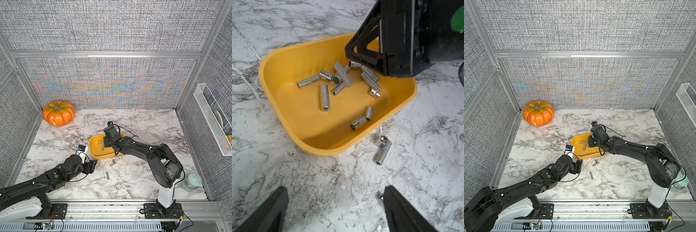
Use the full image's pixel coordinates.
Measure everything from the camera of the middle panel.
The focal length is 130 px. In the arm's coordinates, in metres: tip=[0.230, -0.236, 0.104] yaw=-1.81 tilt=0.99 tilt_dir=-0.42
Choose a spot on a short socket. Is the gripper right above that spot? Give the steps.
Short socket: pixel (383, 139)
Going straight down, the gripper lands at: (315, 191)
Offset right in the image ~ 0.107 m
Offset up in the image ~ 0.072 m
Image right, in the arm's axes = (cos(yaw), sin(yaw)) = (cos(-1.81), sin(-1.81)) = (-0.237, -0.972)
Image up, in the arm's axes = (-sin(yaw), cos(yaw)) = (0.972, -0.237)
Move = offset right * image right + offset up * image up = 0.107 * (-0.237, -0.972) + 0.072 * (0.972, -0.237) = (0.045, -0.121) m
Goal = tip + move = (0.230, -0.236) + (0.045, -0.121) = (0.275, -0.357) m
Distance to move = sqrt(0.045**2 + (-0.121)**2) = 0.129 m
Lined up (within 0.02 m)? 0.129 >= 0.02, so no
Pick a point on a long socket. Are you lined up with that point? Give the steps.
Long socket: pixel (383, 153)
Going straight down, the gripper lands at: (315, 191)
Offset right in the image ~ 0.108 m
Offset up in the image ~ 0.052 m
Image right, in the arm's axes = (cos(yaw), sin(yaw)) = (cos(-1.81), sin(-1.81)) = (-0.237, -0.972)
Image up, in the arm's axes = (-sin(yaw), cos(yaw)) = (0.972, -0.237)
Move = offset right * image right + offset up * image up = 0.108 * (-0.237, -0.972) + 0.052 * (0.972, -0.237) = (0.025, -0.117) m
Goal = tip + move = (0.230, -0.236) + (0.025, -0.117) = (0.255, -0.353) m
Distance to move = sqrt(0.025**2 + (-0.117)**2) = 0.120 m
Lined up (within 0.02 m)? 0.120 >= 0.02, so no
